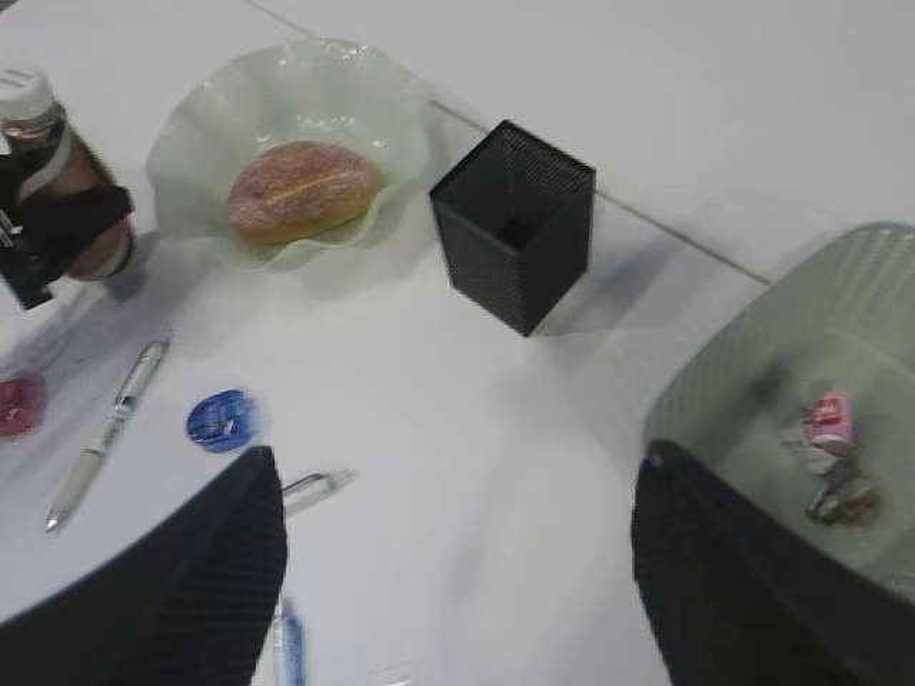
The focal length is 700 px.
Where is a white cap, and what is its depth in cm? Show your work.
Location: (26, 96)
Endpoints: (27, 66), (27, 119)
Size in the image = 119 - 66 = 53 px
True size ~ 3.2 cm
Distance = focal length * true size / size in the image = 700 * 3.2 / 53 = 42.3 cm
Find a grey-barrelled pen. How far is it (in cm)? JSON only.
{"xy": [90, 460], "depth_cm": 47.6}
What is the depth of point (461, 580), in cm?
41.1
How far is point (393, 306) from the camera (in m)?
0.512
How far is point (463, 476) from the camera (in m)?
0.442
